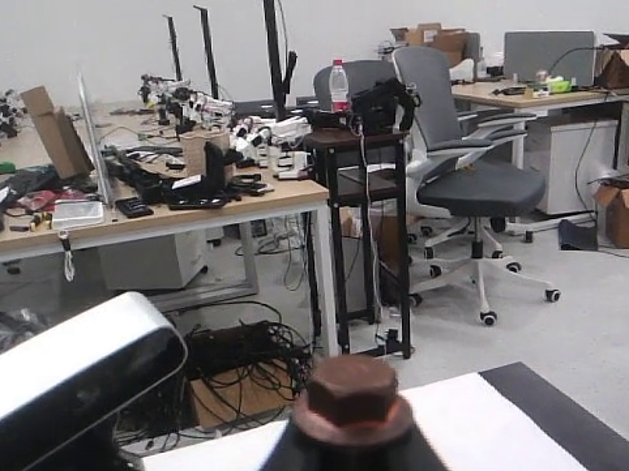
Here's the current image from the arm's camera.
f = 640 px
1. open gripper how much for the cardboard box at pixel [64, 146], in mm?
112mm
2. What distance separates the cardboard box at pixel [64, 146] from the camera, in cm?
200.5cm
